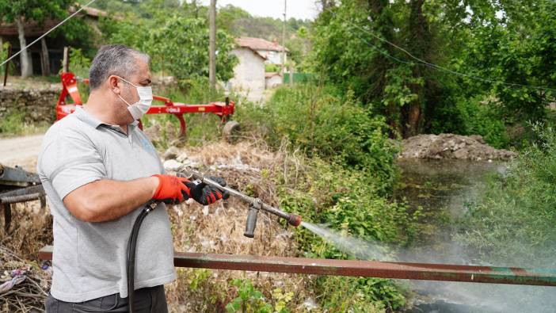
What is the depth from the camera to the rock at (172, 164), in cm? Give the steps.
Opposite edges: (163, 164), (182, 164)
Physical size across the view ≈ 29.0 cm
Size in pixels = 182 - 163 = 19 px
Focal length ≈ 460 px
Depth = focal length × physical size / size in pixels = 460 × 29.0 / 19 = 702.1 cm
